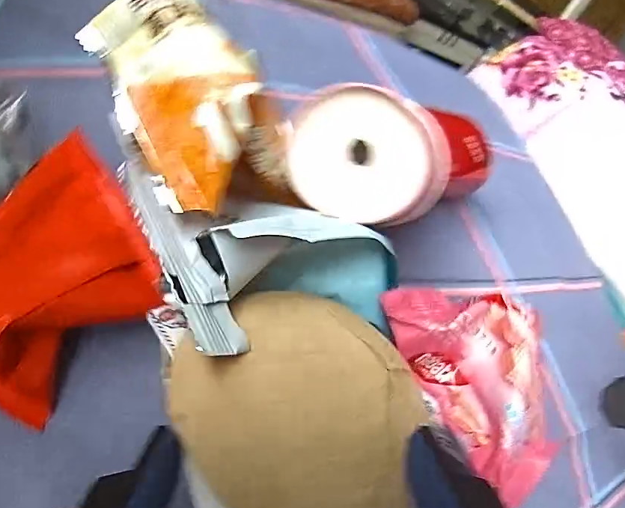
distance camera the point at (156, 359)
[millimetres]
161 mm
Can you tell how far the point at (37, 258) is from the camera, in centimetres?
13.3 cm
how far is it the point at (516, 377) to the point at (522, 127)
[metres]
0.658 m
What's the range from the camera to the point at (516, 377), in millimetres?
158 mm
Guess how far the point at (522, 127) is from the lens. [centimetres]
69.6 cm
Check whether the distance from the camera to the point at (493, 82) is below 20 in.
No
